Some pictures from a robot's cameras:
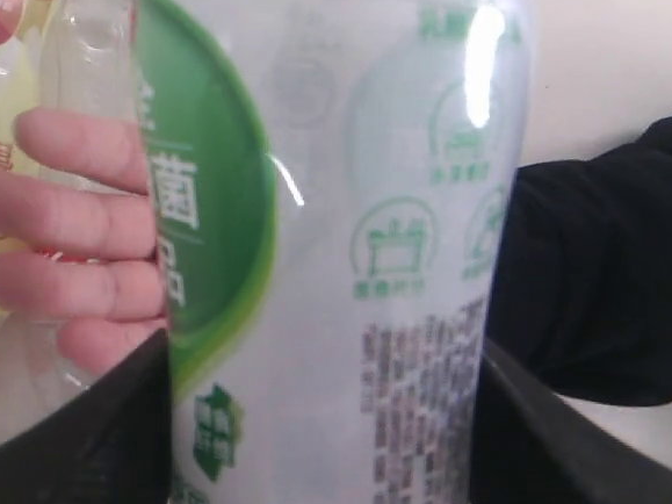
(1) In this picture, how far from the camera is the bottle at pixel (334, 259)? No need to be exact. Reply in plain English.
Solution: It's roughly 7 cm from the lens.
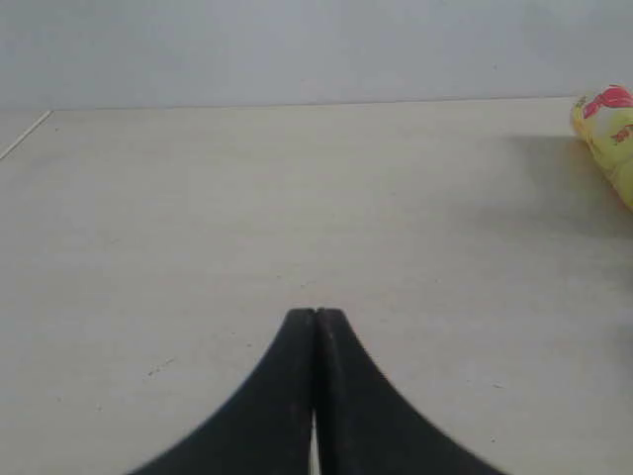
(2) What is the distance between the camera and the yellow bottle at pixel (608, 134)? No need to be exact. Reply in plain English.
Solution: I'd estimate 47 cm.
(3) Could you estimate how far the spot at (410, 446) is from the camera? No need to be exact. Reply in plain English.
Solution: 6 cm or so.
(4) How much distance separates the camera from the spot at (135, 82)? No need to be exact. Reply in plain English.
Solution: Looks like 65 cm.
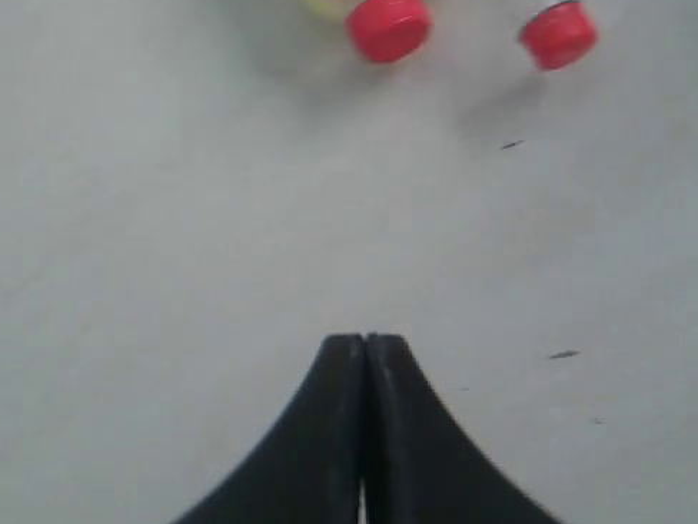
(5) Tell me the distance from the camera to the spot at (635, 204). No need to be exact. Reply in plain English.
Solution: I'd say 33 cm.
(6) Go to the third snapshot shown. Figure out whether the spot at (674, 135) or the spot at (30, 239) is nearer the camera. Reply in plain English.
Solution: The spot at (674, 135) is closer.
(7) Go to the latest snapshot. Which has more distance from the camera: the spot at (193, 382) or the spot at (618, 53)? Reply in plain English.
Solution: Looks like the spot at (193, 382).
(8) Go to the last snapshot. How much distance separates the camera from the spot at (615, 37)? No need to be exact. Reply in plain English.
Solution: It's roughly 33 cm from the lens.
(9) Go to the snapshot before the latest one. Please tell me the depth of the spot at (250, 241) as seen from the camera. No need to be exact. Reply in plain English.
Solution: 43 cm.
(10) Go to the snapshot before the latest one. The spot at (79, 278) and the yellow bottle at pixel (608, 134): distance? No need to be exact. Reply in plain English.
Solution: It's about 50 cm.
